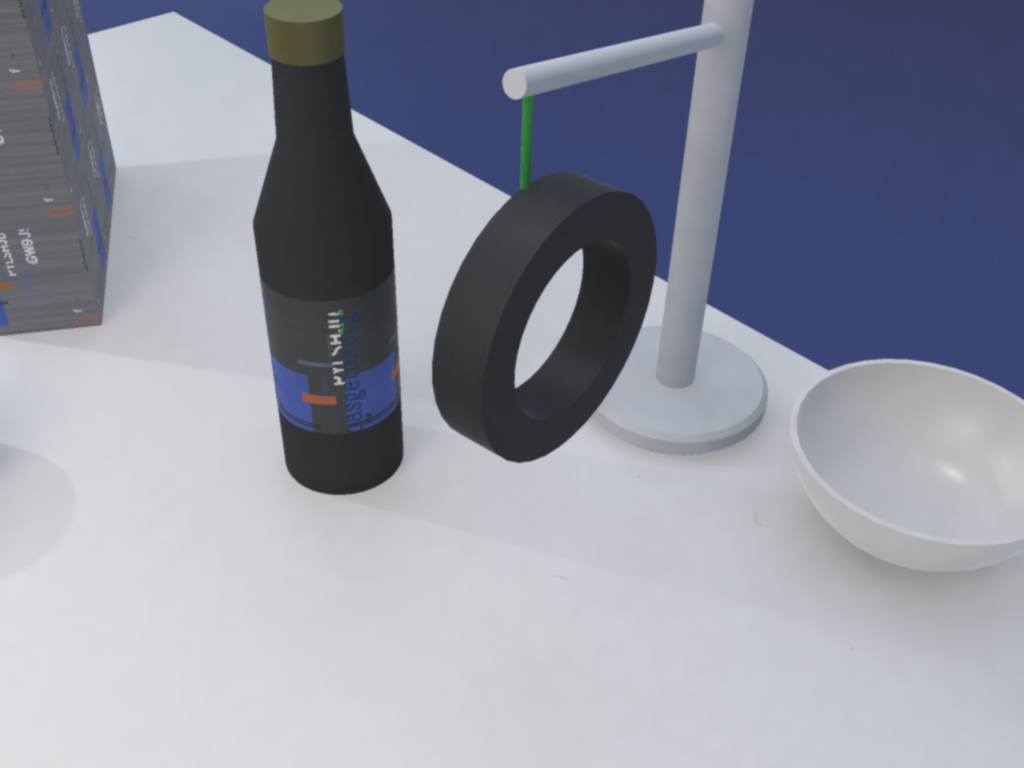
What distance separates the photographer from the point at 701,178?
529 mm

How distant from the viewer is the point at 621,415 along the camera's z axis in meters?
0.59

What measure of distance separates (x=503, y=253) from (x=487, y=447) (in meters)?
0.08

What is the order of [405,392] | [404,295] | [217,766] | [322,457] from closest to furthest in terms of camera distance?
[217,766], [322,457], [405,392], [404,295]

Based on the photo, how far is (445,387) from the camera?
0.42 m

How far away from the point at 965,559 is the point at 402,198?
45.2 cm

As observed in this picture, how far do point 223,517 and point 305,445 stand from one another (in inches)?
2.07

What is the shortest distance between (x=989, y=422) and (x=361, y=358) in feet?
1.01

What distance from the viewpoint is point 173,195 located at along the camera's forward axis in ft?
2.57

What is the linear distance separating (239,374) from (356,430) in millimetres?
126

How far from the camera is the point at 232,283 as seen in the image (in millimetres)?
700

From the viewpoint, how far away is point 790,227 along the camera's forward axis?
2275 millimetres

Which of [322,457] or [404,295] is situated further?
[404,295]

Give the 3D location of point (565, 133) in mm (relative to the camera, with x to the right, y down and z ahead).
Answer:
(121, -567, 2576)

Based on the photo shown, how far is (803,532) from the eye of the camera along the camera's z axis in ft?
1.79

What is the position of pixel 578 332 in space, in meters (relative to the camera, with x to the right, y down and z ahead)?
(0.028, -0.022, 0.487)

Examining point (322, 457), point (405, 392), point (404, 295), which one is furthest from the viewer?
point (404, 295)

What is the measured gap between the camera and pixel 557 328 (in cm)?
67.1

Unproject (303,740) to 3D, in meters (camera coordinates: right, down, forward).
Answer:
(-0.082, 0.141, 0.450)

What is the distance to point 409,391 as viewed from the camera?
622 millimetres

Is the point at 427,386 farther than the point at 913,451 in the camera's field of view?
Yes

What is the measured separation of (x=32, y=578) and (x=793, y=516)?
356mm
